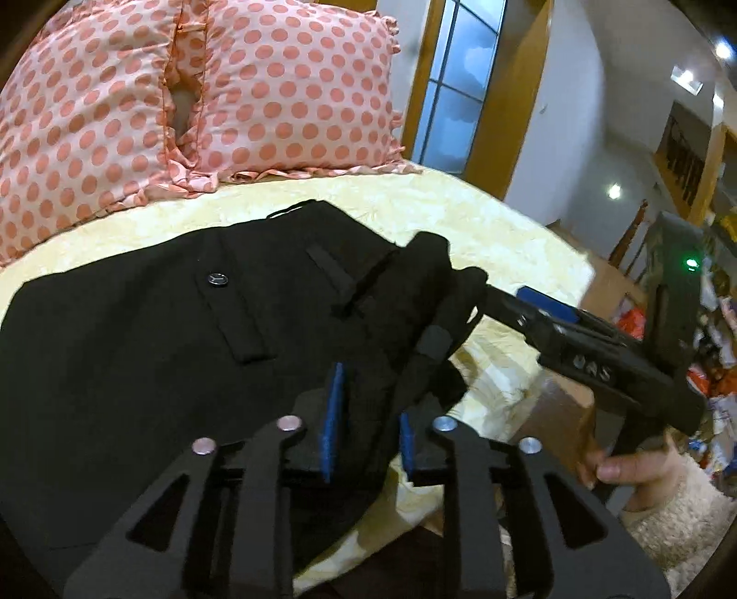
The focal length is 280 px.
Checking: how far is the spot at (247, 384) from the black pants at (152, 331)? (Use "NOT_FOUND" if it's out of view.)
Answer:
about 7 cm
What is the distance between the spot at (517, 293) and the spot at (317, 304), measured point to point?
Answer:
about 17 cm
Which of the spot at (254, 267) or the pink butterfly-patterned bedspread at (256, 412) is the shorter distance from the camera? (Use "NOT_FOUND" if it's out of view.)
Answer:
NOT_FOUND
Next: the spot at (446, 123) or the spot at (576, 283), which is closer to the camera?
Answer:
the spot at (576, 283)
